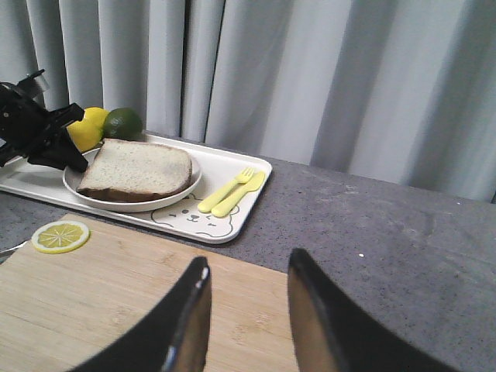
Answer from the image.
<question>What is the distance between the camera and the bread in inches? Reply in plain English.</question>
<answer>Looks like 20.9 inches.</answer>
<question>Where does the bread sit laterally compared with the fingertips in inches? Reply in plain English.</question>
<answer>6.4 inches left to line up with the bread.</answer>
